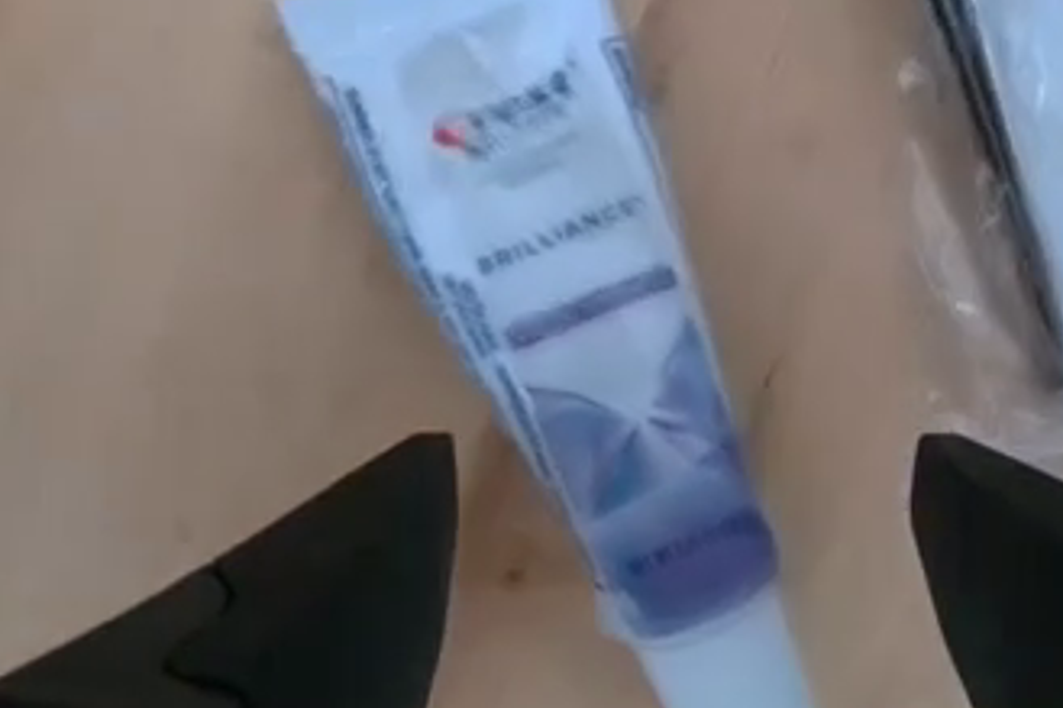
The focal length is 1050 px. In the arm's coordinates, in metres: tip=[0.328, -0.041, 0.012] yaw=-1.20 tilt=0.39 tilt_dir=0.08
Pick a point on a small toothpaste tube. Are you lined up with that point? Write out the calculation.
Small toothpaste tube: at (453, 37)
Spot straight below the gripper: (686, 484)
Gap right in the image ≈ -0.025 m
Gap up in the image ≈ 0.048 m
Image right, in the arm's axes = (cos(yaw), sin(yaw)) = (cos(-1.20), sin(-1.20)) = (0.362, -0.932)
Image up, in the arm's axes = (-sin(yaw), cos(yaw)) = (0.932, 0.362)
Move = gap right · image right + gap up · image up = -0.025 · (0.362, -0.932) + 0.048 · (0.932, 0.362) = (0.036, 0.041) m
Target = tip + move = (0.328, -0.041) + (0.036, 0.041) = (0.364, 0.000) m
Distance to move = √(0.036² + 0.041²) = 0.055 m
Lined up (within 0.02 m)? 0.055 ≥ 0.02, so no
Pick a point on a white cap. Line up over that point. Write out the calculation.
White cap: at (728, 667)
Spot straight below the gripper: (686, 484)
Gap right in the image ≈ 0.006 m
Gap up in the image ≈ -0.023 m
Image right, in the arm's axes = (cos(yaw), sin(yaw)) = (cos(-1.20), sin(-1.20)) = (0.362, -0.932)
Image up, in the arm's axes = (-sin(yaw), cos(yaw)) = (0.932, 0.362)
Move = gap right · image right + gap up · image up = 0.006 · (0.362, -0.932) + (-0.023) · (0.932, 0.362) = (-0.019, -0.014) m
Target = tip + move = (0.328, -0.041) + (-0.019, -0.014) = (0.309, -0.055) m
Distance to move = √((-0.019)² + (-0.014)²) = 0.024 m
Lined up already (within 0.02 m)? 0.024 ≥ 0.02, so no
